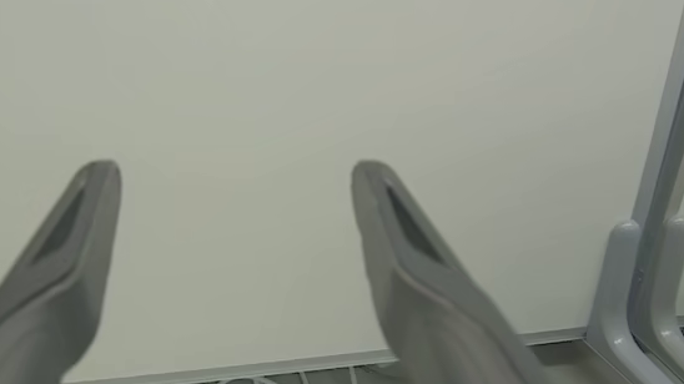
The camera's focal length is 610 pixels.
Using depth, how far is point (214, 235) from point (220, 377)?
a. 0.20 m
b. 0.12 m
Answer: a. 0.20 m
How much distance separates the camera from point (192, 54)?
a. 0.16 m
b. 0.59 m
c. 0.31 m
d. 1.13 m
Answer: b. 0.59 m
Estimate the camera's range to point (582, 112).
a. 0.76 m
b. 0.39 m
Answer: a. 0.76 m
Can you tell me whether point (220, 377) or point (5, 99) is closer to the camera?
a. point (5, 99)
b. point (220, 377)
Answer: a. point (5, 99)
